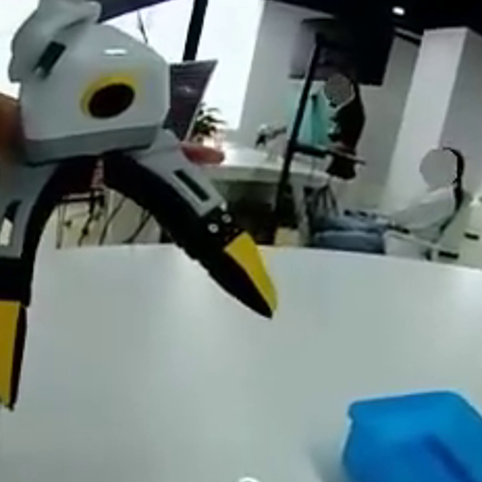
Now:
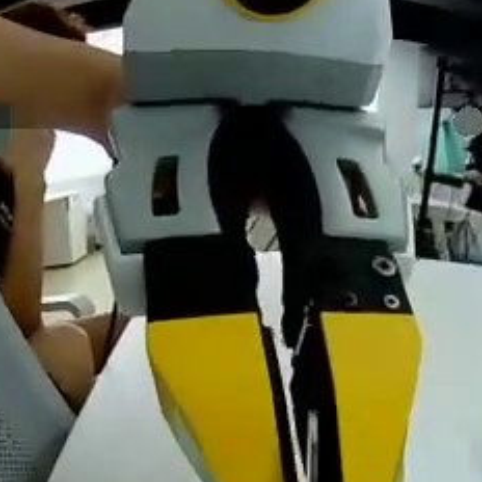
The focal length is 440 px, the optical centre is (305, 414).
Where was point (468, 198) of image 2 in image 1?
[329, 166]
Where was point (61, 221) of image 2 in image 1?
out of view
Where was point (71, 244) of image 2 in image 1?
out of view
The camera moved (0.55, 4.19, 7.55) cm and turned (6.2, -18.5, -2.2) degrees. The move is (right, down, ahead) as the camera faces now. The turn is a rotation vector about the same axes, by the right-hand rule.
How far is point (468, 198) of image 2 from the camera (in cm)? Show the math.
In image 1: (329, 166)
Lens distortion: too large to triangulate
Depth by eye ≈ 207.6 cm
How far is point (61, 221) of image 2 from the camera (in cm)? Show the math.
In image 1: out of view, so can't triangulate
Depth by eye ≈ 321.9 cm
